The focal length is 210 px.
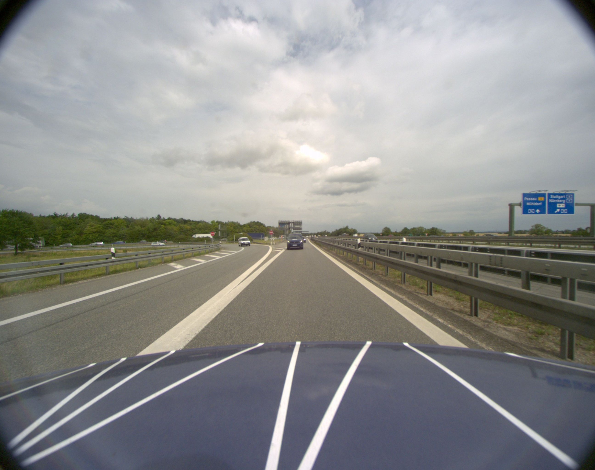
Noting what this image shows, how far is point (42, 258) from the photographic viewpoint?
48.5 metres

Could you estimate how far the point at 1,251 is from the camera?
6740cm

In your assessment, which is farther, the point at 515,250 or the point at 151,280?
the point at 515,250

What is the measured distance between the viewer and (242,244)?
39.9 m

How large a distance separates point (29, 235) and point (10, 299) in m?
81.2

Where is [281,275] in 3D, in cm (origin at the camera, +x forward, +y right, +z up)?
(877, -70, -160)

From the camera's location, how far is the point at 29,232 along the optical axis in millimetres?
56750

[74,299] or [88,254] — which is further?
[88,254]

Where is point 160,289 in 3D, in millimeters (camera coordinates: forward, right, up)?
(7224, -4789, -1784)

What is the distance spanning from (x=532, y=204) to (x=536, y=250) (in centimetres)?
3438

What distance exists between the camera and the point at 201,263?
14.4 metres

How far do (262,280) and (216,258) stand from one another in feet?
35.8

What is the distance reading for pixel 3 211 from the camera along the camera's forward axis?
5644 centimetres

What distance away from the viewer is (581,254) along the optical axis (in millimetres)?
12889

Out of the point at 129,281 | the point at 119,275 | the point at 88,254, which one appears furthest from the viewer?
the point at 88,254

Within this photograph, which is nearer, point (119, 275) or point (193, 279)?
point (193, 279)

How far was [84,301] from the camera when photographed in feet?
19.6

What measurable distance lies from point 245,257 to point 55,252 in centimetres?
7870

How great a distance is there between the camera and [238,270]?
10462 millimetres

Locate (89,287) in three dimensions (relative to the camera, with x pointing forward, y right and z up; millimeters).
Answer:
(7822, -7826, -1867)

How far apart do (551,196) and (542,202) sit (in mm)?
1877

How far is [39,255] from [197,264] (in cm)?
7415

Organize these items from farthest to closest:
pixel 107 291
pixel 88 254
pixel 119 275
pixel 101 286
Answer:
pixel 88 254 > pixel 119 275 > pixel 101 286 > pixel 107 291
